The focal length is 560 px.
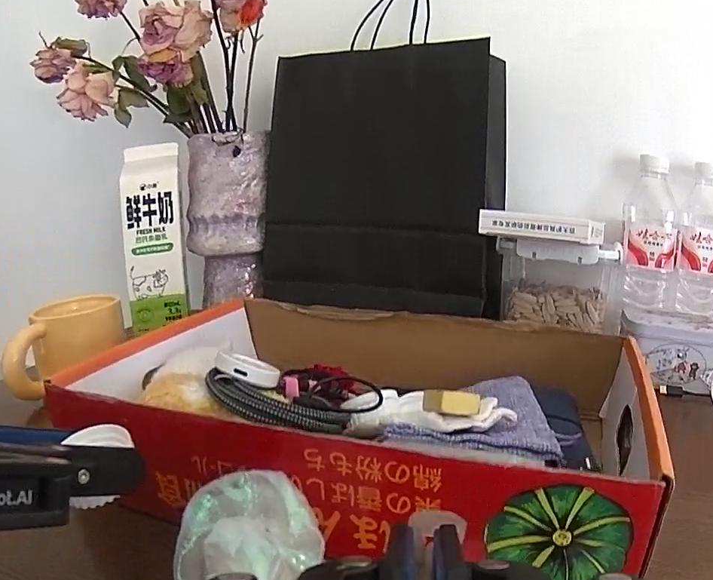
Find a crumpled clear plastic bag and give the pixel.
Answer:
(248, 532)

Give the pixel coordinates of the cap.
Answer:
(101,437)

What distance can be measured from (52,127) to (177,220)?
20.28 inches

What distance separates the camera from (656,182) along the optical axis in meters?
0.540

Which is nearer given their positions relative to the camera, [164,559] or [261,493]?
[261,493]

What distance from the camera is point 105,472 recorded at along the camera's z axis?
15.7cm

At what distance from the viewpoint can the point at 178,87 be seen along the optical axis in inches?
24.55

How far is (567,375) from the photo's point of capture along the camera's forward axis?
40.0 centimetres

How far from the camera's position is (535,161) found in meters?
0.618

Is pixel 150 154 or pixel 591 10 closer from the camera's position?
pixel 591 10

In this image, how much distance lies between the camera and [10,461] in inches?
4.92

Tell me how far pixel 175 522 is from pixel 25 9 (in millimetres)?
1168

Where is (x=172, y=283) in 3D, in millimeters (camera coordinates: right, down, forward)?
(-223, -14, 662)

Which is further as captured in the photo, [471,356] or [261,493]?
[471,356]

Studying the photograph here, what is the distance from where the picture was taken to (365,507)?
22.2 centimetres

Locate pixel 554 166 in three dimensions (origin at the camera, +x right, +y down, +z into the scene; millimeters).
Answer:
(221, -149, 610)

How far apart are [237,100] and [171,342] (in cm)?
45.2

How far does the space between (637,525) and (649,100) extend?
0.535m

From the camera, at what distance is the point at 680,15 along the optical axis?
517mm
